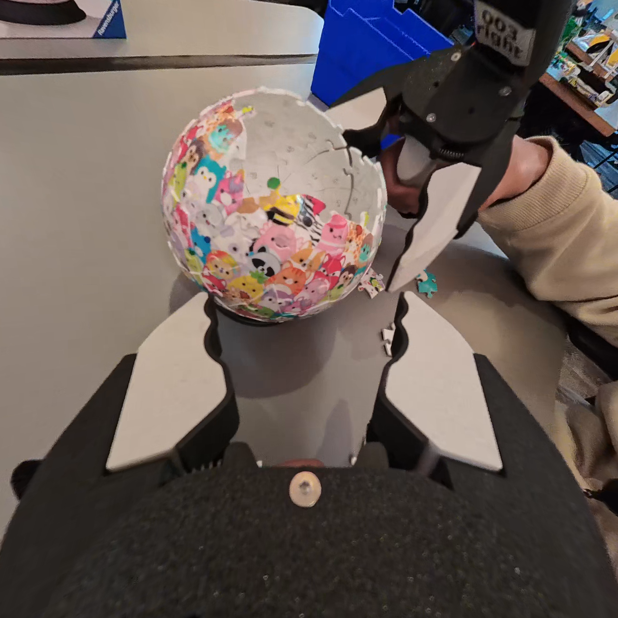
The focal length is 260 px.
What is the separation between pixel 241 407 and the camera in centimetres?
17.5

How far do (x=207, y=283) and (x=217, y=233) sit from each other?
0.031m

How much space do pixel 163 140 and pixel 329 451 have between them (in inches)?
12.46

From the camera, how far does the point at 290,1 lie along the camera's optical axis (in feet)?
7.573

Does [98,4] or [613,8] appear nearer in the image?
[98,4]

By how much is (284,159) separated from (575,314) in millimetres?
417

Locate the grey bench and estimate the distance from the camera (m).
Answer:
(83, 200), 0.199 m

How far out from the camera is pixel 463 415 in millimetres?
66

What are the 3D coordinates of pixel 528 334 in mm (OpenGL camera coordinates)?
(271, -32, -320)

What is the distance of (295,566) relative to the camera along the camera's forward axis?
0.132 feet

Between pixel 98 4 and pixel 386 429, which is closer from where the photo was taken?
pixel 386 429

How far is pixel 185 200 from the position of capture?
0.378 ft

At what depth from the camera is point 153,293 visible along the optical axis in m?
0.188

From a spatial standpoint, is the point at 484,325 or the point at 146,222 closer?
the point at 146,222

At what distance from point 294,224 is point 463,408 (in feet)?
0.293

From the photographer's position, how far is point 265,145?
11.0 cm

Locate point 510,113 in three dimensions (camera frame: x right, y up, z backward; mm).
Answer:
(121, 118, -156)

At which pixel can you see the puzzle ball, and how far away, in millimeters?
(274, 207), 108 millimeters

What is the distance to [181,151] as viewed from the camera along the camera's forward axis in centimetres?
11.9
